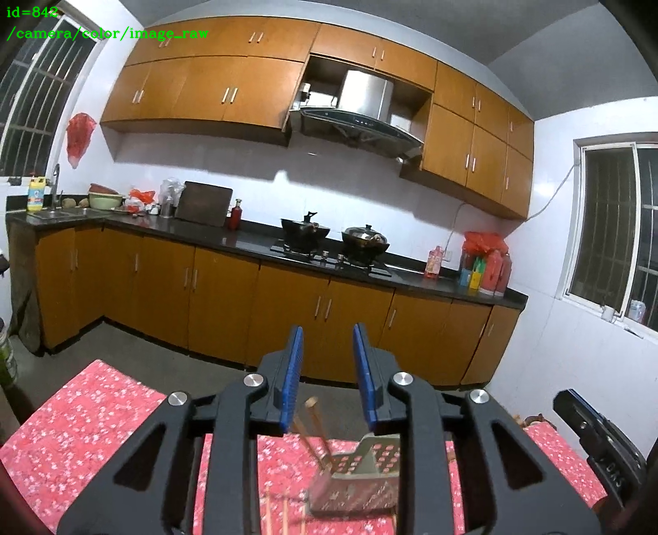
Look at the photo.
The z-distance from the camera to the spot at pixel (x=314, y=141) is 1.73m.
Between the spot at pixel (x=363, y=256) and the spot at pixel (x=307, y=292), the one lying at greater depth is the spot at pixel (x=363, y=256).
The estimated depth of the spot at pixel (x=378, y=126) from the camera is 1.33m.
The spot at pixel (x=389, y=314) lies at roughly 1.43m from the camera.
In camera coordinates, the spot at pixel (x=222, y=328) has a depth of 1.34m.
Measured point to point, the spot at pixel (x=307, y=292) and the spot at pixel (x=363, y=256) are 0.46m apart.
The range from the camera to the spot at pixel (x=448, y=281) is 1.84m.
